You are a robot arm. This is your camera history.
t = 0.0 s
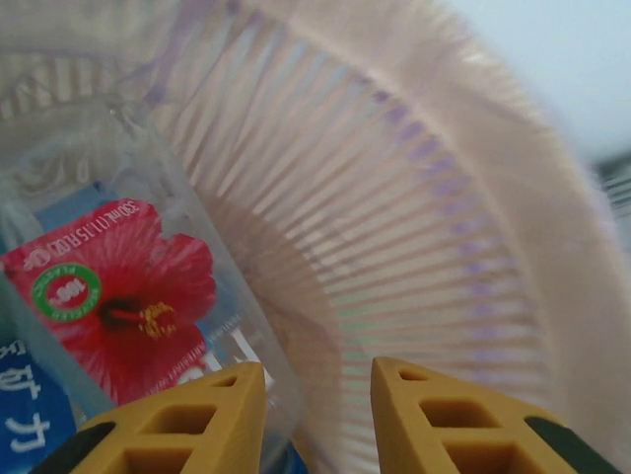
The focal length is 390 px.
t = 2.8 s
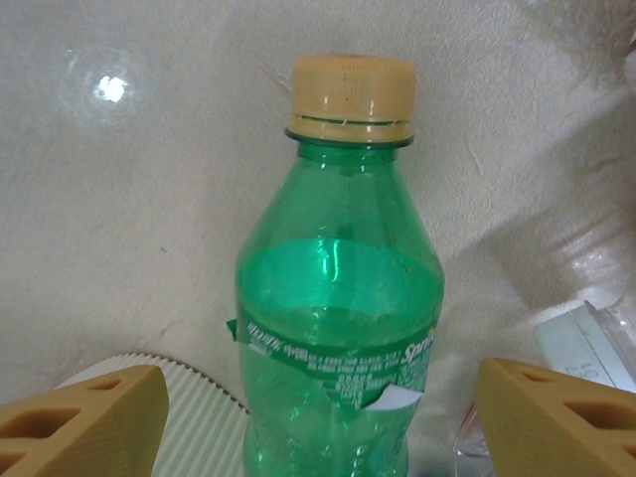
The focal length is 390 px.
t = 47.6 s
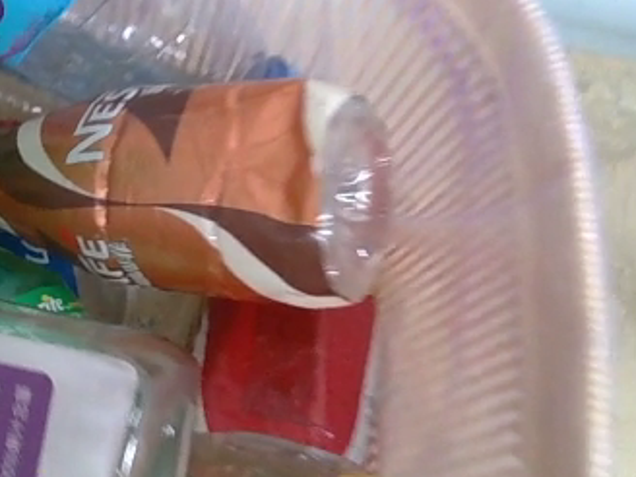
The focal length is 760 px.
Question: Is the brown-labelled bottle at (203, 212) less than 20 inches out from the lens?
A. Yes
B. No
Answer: A. Yes

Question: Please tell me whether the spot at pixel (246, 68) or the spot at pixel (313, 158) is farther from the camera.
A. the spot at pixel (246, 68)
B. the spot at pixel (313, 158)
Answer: A. the spot at pixel (246, 68)

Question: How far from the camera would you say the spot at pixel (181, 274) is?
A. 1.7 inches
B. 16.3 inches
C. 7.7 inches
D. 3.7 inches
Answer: C. 7.7 inches

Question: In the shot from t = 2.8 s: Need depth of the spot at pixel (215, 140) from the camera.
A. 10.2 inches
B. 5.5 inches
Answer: B. 5.5 inches

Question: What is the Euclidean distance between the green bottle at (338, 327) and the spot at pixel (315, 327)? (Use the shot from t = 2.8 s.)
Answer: 0.2 inches.

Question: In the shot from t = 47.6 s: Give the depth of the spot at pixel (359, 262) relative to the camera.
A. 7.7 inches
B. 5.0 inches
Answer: A. 7.7 inches

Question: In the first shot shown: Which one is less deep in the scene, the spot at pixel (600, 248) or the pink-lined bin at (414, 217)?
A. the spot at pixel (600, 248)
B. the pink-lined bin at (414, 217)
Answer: A. the spot at pixel (600, 248)

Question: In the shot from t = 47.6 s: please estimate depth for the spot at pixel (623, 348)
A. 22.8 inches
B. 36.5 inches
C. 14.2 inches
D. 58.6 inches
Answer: A. 22.8 inches

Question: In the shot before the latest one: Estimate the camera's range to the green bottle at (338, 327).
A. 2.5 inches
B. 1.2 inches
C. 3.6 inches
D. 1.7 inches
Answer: C. 3.6 inches

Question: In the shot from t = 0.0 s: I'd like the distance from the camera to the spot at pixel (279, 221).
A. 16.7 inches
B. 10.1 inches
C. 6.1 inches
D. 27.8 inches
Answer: C. 6.1 inches

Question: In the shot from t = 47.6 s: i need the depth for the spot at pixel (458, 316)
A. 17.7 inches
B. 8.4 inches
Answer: B. 8.4 inches

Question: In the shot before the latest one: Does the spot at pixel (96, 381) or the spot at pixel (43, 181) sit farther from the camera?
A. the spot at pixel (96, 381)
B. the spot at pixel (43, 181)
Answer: B. the spot at pixel (43, 181)

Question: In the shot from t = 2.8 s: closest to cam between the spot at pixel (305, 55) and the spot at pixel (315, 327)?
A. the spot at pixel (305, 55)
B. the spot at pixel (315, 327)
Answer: B. the spot at pixel (315, 327)

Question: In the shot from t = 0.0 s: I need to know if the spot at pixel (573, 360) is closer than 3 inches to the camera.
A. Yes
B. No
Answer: B. No

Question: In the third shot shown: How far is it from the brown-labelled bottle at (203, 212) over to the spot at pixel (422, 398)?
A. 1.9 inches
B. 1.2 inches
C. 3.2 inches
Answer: C. 3.2 inches

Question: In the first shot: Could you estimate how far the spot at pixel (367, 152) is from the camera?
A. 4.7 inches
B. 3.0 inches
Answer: A. 4.7 inches

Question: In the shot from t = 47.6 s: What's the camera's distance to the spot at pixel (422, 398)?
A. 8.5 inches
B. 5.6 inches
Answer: A. 8.5 inches

